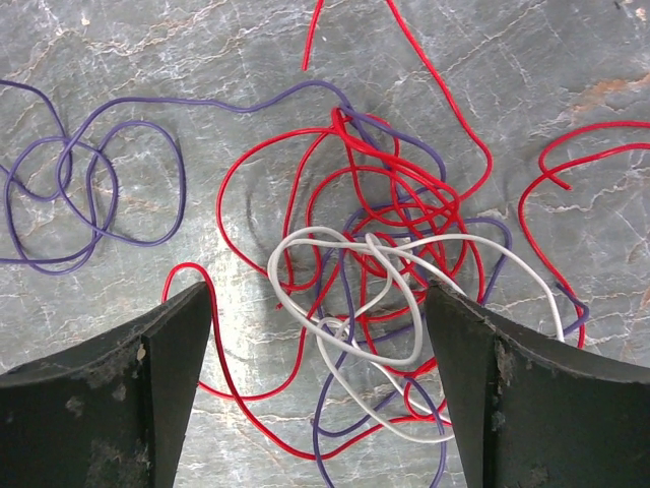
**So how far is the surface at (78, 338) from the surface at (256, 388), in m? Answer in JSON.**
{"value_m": 0.093}

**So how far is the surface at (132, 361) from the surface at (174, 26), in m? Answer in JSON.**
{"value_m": 0.155}

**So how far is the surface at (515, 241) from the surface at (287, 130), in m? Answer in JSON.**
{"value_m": 0.110}

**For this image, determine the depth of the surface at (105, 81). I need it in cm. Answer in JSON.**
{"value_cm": 18.3}

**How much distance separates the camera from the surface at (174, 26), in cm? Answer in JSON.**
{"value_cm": 17.7}

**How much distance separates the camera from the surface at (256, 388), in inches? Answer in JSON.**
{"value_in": 7.4}

